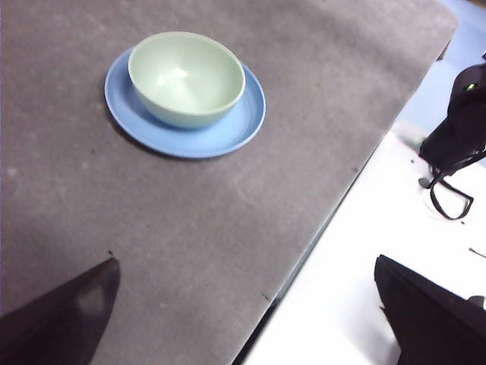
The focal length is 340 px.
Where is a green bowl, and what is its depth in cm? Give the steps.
Location: (187, 79)
Endpoints: (147, 38), (224, 115)
Apparent size = sqrt((224 - 147)^2 + (115 - 38)^2) = 109 px
True size ≈ 13.6 cm
Distance = focal length * true size / apparent size = 340 * 13.6 / 109 = 42.4 cm
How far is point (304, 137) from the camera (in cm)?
48.3
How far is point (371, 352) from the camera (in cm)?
34.5
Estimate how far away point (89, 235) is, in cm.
34.0
